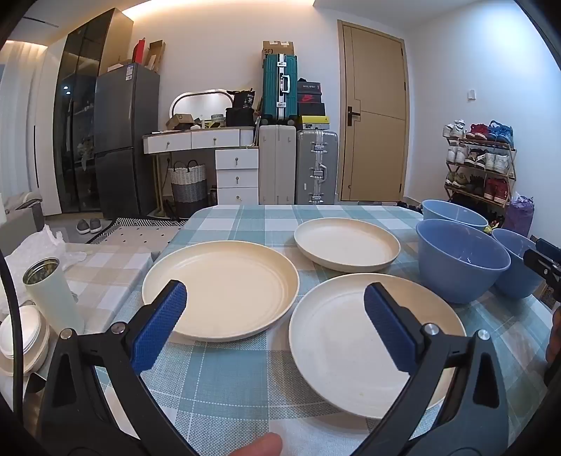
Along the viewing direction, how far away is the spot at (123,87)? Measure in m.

It's about 1.6 m away.

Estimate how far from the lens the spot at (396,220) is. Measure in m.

About 0.7 m.

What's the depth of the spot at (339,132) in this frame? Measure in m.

Somewhere near 2.5 m.

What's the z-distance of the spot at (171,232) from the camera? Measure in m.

Its depth is about 1.9 m.

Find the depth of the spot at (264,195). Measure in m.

Around 2.2 m.

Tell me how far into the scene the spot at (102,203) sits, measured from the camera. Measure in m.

About 2.0 m.

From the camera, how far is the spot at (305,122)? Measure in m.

It's about 2.0 m away.

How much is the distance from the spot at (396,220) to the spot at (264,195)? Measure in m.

1.6 m or so.

